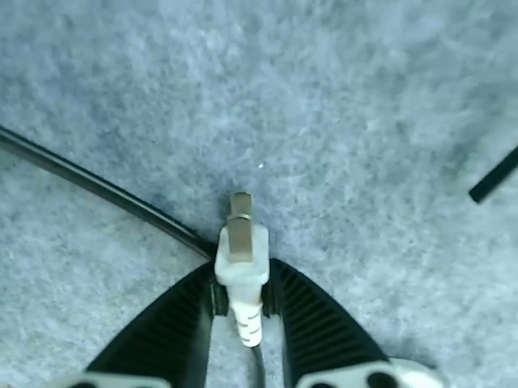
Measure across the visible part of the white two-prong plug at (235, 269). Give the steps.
Real span ≈ 1.6 cm
Edges: (214, 269), (269, 269)
Span in pixels = 269 - 214 = 55 px
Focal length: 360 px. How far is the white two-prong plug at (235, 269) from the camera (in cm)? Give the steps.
Depth = focal length * real span / span in pixels = 360 * 1.6 / 55 = 10.5 cm
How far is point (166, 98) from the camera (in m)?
0.111
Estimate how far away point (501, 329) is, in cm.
14.3
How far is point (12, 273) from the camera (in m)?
0.144
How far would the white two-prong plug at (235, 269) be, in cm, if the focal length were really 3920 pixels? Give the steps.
Depth = focal length * real span / span in pixels = 3920 * 1.6 / 55 = 114.0 cm
